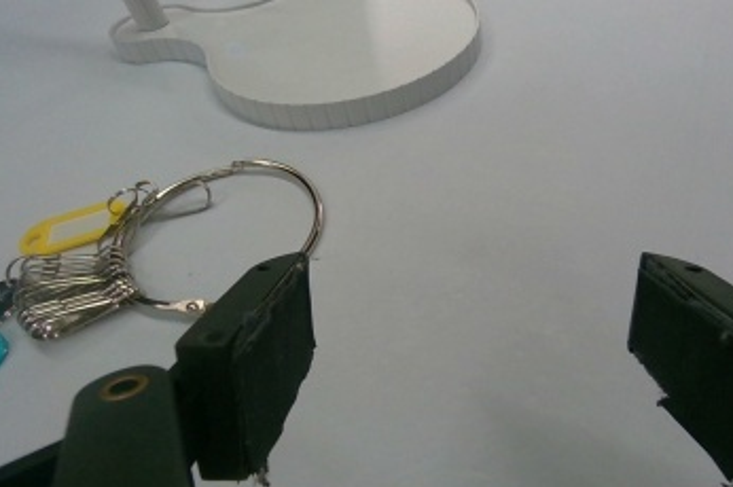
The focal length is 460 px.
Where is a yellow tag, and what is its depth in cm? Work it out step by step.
Location: (75, 227)
Endpoints: (19, 247), (122, 213)
Span in the image = √((122 - 19)² + (247 - 213)²) = 108 px
Physical span ≈ 4.6 cm
Depth = focal length × physical span / span in the image = 460 × 4.6 / 108 = 19.6 cm
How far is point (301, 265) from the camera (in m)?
0.090
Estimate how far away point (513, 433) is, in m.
0.138
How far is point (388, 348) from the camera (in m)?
0.159
